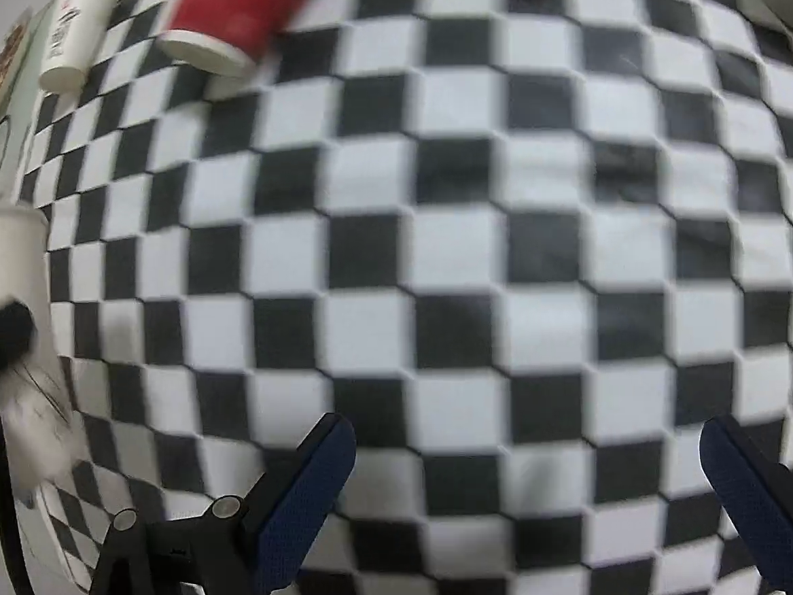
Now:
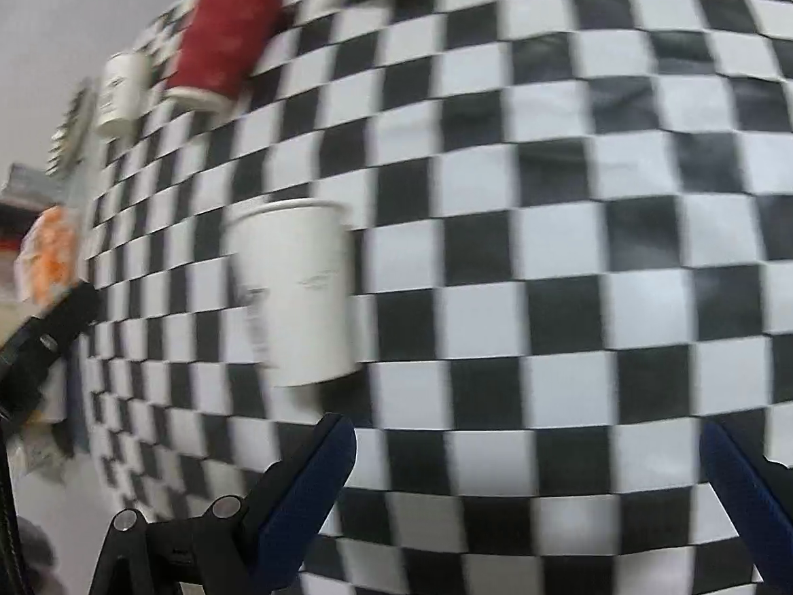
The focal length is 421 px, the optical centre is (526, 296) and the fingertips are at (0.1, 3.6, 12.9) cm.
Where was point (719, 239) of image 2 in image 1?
out of view
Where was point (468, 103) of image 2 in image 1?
[618, 150]
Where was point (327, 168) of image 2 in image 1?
[427, 197]
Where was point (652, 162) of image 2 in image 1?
[779, 252]
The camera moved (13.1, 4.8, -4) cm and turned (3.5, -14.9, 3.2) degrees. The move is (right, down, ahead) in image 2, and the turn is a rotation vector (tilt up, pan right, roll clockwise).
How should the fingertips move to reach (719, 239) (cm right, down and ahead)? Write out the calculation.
In image 1: out of view, so can't triangulate
Depth by eye ≈ 20.5 cm
Right of the camera ≈ 10.2 cm
Down from the camera ≈ -3.0 cm
From the fingertips = (right, down, depth) - fingertips = (10.2, -3.0, 20.5) - (0.1, 3.6, 12.9) = (10.1, -6.6, 7.6) cm
Is that point where the fingertips would close? no
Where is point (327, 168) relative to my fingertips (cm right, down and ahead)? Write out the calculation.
In image 1: (427, 197)
Lens distortion: too large to triangulate
Depth by eye ≈ 24.1 cm
Right of the camera ≈ -12.9 cm
Down from the camera ≈ -8.3 cm
From the fingertips = (right, down, depth) - fingertips = (-12.9, -8.3, 24.1) - (0.1, 3.6, 12.9) = (-13.0, -11.9, 11.2) cm
Is that point where the fingertips would close? no
